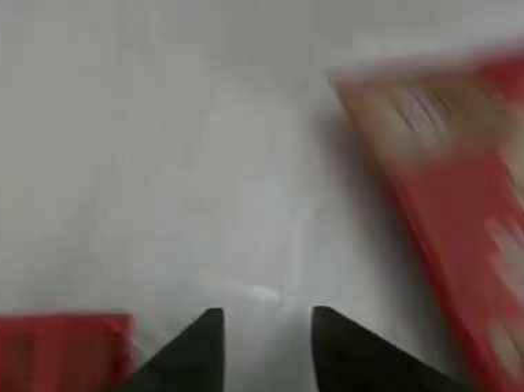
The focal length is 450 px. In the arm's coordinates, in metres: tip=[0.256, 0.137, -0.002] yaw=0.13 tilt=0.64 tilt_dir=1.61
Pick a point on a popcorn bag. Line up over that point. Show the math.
Popcorn bag: at (512, 136)
Where the gripper would land: (261, 328)
Offset right in the image ≈ 0.072 m
Offset up in the image ≈ 0.054 m
Image right, in the arm's axes = (cos(yaw), sin(yaw)) = (cos(0.13), sin(0.13)) = (0.992, 0.130)
Image up, in the arm's axes = (-sin(yaw), cos(yaw)) = (-0.130, 0.992)
Move = offset right · image right + offset up · image up = 0.072 · (0.992, 0.130) + 0.054 · (-0.130, 0.992) = (0.064, 0.063) m
Goal = tip + move = (0.256, 0.137) + (0.064, 0.063) = (0.320, 0.200) m
Length of the move = √(0.064² + 0.063²) = 0.090 m
Already lined up (within 0.02 m)? 0.090 ≥ 0.02, so no
